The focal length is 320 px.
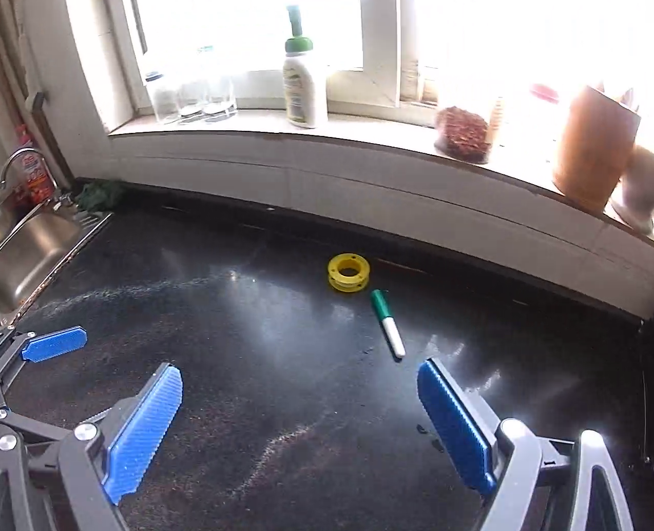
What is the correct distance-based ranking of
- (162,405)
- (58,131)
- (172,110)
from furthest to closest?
1. (58,131)
2. (172,110)
3. (162,405)

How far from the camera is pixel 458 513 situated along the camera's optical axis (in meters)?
0.23

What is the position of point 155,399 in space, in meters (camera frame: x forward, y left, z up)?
(0.086, 0.056, -0.044)

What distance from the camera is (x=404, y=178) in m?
0.38

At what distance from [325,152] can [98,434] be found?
39.8cm

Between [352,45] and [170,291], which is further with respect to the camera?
[170,291]

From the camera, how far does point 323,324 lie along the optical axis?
39.6 centimetres

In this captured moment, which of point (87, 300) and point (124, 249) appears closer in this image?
point (87, 300)

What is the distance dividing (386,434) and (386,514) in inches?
3.50

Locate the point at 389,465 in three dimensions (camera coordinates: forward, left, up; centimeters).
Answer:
(27.0, -6.8, -20.2)

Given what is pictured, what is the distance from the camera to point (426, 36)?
0.32 m

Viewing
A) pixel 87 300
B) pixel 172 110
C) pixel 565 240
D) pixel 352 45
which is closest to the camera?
pixel 565 240

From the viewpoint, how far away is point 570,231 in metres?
0.32

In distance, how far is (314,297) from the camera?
426mm

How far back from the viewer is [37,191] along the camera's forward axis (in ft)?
2.24

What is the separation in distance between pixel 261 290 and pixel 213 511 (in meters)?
0.30

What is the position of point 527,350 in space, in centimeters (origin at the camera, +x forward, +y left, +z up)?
(35.1, -27.4, -10.9)

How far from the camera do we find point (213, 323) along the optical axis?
39.9cm

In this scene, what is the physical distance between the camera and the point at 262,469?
26.9 cm

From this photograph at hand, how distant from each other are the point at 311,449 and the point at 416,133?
1.330 ft

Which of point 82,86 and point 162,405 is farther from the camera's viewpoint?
point 82,86

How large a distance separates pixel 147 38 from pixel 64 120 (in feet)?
1.16

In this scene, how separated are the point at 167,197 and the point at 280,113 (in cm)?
30.4
